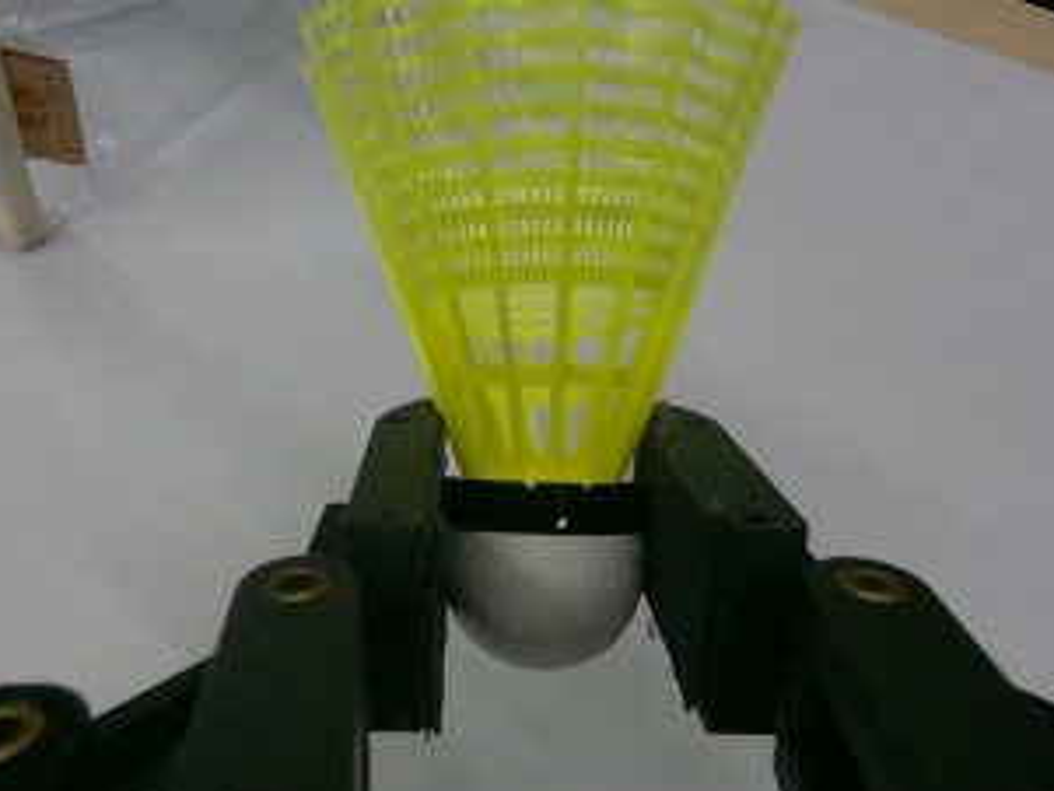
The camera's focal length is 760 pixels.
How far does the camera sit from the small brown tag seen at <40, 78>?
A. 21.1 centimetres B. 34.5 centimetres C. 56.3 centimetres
A

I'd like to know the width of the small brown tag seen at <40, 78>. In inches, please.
0.7 inches

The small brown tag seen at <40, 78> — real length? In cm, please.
3.0 centimetres

